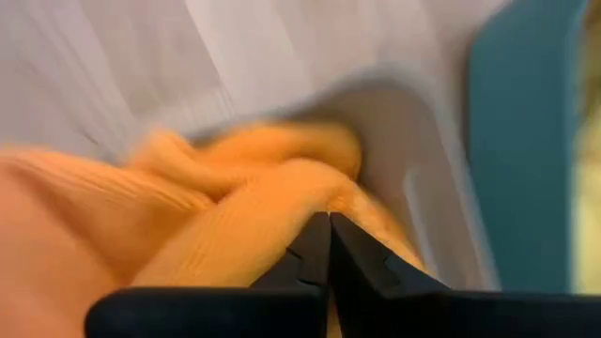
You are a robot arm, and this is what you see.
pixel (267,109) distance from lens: 16.4 centimeters
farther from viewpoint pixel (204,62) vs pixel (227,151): pixel (204,62)
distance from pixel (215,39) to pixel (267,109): 4.4 centimeters
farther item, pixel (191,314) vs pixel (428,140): pixel (428,140)
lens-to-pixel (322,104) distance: 17.2 centimeters
